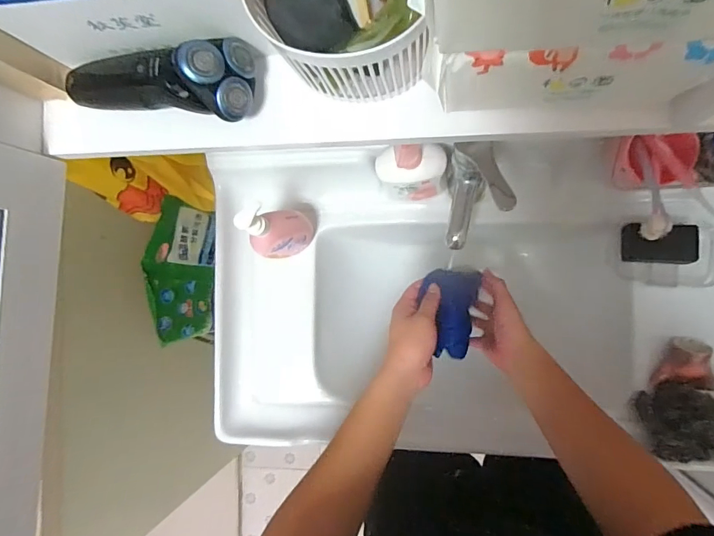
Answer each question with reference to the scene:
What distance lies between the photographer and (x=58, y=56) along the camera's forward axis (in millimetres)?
340

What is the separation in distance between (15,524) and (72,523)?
1.654 feet

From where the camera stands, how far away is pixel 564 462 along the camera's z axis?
1.523ft

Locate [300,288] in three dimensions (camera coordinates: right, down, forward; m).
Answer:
(-0.093, 0.035, 0.705)

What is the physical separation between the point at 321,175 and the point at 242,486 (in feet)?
4.204

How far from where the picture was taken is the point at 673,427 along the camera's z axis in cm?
55.2

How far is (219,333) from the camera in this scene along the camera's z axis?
2.245ft

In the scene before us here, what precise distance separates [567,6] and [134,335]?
94.3cm

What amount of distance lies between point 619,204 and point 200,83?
23.15 inches

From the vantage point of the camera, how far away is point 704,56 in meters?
0.217

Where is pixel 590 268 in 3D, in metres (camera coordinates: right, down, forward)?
(0.377, 0.001, 0.656)

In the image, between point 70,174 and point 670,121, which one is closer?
point 670,121

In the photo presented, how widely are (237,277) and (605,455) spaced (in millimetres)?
563

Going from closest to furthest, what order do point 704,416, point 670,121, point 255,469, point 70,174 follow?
point 670,121
point 704,416
point 70,174
point 255,469

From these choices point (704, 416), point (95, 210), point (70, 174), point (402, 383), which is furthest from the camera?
point (95, 210)

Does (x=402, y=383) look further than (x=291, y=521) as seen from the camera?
Yes

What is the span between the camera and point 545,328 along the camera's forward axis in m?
0.713

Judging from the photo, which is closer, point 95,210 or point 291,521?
point 291,521

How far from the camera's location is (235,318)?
0.695 meters

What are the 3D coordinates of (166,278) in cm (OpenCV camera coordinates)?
(-32.8, 1.8, 74.2)

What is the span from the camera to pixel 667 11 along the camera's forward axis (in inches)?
6.84

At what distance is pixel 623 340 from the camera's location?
2.004ft

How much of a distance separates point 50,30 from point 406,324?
41.5 centimetres
